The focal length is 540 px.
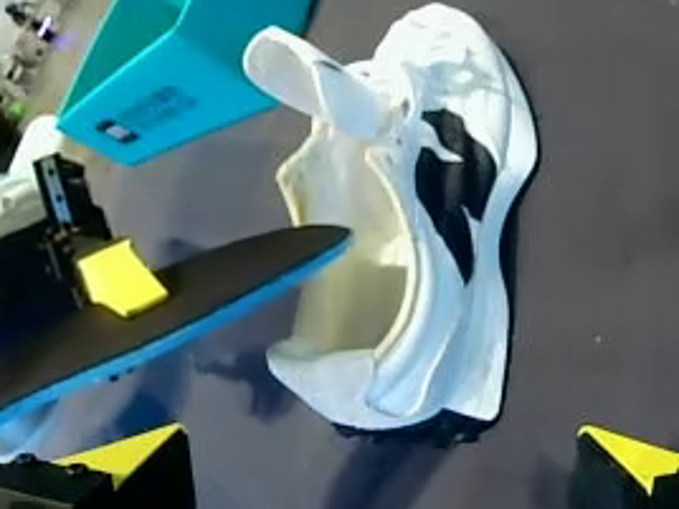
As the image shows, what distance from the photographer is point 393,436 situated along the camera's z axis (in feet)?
1.034

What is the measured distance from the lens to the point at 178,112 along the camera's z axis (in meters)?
0.580

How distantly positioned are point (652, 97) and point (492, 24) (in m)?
0.151

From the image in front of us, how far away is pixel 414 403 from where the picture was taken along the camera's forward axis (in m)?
0.245

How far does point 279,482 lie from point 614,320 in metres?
0.258

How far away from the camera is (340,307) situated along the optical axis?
0.896ft

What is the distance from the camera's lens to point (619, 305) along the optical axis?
248 mm

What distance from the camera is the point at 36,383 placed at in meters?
0.169

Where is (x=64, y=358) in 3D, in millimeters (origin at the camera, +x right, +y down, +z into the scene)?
(-106, 40, 183)

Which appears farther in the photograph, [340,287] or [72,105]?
[72,105]

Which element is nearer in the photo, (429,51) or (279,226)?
(429,51)

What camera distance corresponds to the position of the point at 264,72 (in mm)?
256

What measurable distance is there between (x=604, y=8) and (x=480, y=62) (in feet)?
0.351

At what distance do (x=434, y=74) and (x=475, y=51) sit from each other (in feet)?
0.147

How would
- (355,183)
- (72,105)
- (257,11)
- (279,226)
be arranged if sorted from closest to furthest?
(355,183)
(279,226)
(257,11)
(72,105)

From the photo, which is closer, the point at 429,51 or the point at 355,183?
the point at 355,183

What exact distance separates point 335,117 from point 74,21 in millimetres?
6774

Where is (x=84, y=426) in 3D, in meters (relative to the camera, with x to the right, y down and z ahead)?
(-0.339, 0.226, 0.620)

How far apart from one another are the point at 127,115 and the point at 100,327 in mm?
477

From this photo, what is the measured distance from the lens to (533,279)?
28.7 centimetres

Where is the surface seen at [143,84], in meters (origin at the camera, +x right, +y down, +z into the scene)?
(-0.215, -0.181, 0.529)

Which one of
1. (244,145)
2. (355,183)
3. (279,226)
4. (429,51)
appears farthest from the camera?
(244,145)

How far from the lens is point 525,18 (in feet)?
1.151
